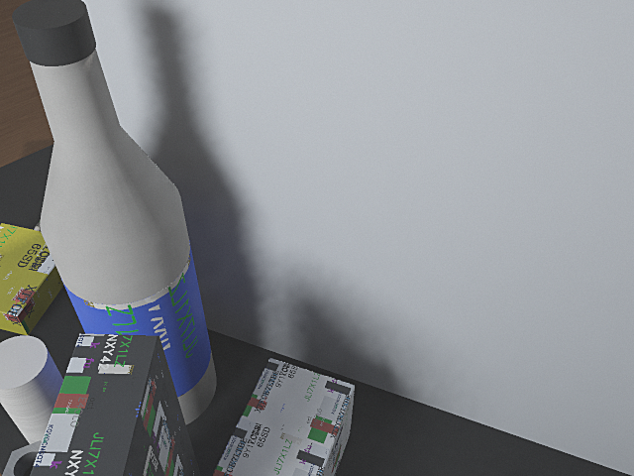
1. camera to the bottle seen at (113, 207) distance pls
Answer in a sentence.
I'd say 31.0 centimetres.
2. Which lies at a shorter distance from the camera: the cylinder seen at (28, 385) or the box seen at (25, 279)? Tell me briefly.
the cylinder
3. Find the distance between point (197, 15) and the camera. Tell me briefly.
Roughly 30.7 centimetres from the viewpoint.
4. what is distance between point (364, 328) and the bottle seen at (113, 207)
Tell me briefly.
Somewhere around 19.8 centimetres.
